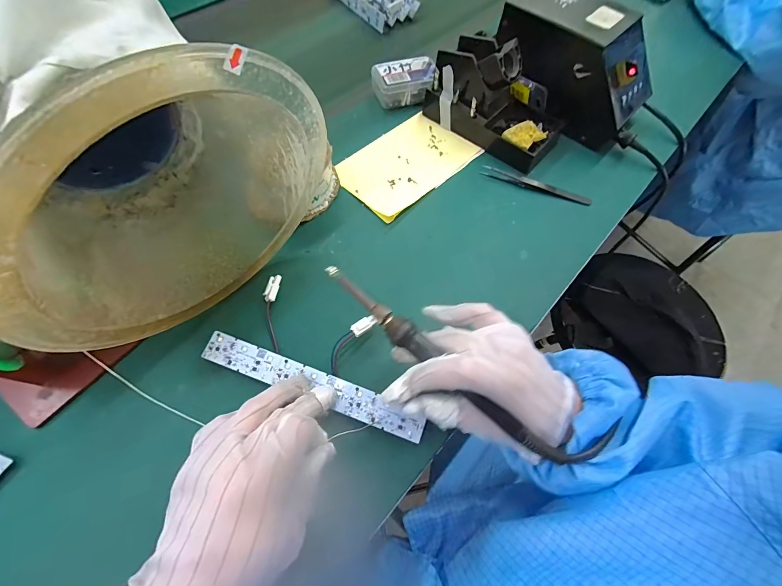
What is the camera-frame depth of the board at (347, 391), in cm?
27.7
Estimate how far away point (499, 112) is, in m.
0.366
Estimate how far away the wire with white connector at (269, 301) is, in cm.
30.9
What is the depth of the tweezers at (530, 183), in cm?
39.9
